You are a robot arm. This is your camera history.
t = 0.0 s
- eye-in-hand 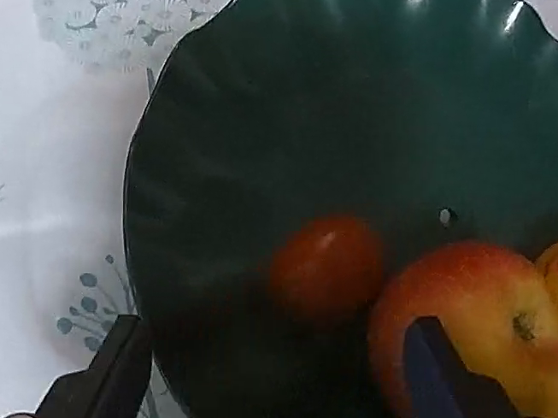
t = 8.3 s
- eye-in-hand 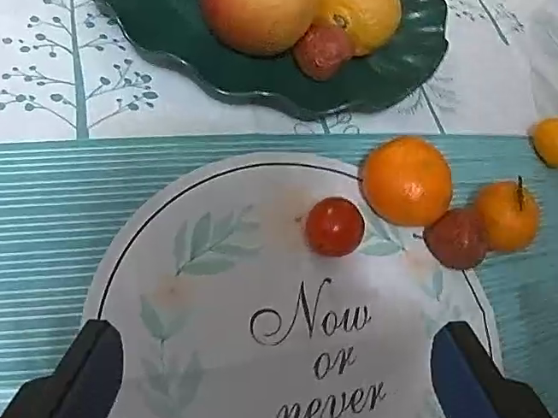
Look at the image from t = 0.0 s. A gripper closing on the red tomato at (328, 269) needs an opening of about 0.036 metres.
